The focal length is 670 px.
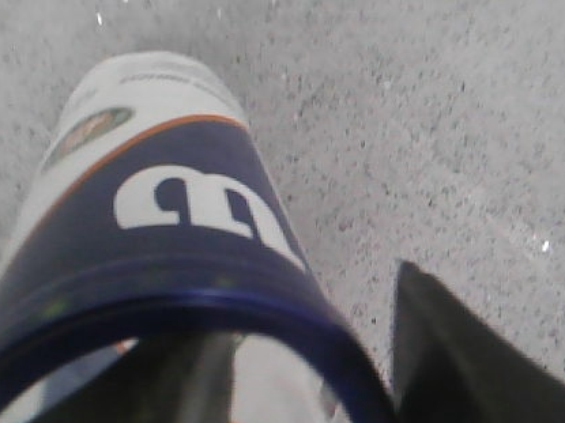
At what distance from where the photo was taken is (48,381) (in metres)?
0.092

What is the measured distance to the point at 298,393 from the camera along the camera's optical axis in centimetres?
12.2

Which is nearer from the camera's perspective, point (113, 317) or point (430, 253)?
point (113, 317)

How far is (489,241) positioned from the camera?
1.056 ft

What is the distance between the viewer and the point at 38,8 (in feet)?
1.015

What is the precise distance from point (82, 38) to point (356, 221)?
0.153 metres

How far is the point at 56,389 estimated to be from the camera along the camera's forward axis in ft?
0.302

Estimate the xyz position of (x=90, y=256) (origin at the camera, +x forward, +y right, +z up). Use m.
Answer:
(0.102, -0.028, -0.007)

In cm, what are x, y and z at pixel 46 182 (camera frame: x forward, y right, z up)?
(14.4, -5.0, 0.6)

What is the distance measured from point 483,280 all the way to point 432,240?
31mm

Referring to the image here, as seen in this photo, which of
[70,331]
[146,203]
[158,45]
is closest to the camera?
[70,331]

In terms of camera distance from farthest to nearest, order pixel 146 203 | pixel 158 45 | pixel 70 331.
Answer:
pixel 158 45, pixel 146 203, pixel 70 331

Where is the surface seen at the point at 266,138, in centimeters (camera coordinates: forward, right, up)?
(31.4, -0.8, 3.5)

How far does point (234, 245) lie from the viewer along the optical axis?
10.7 centimetres

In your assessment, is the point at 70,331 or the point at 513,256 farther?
the point at 513,256

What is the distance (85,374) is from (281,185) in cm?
22.4

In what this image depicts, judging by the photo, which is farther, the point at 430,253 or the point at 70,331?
the point at 430,253

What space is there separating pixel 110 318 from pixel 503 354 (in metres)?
0.053

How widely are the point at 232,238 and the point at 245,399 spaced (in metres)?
0.035

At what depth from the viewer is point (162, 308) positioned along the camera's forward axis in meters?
0.093

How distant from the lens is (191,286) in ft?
0.309

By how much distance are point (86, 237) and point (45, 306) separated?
1.7cm

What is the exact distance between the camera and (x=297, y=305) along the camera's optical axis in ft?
0.326
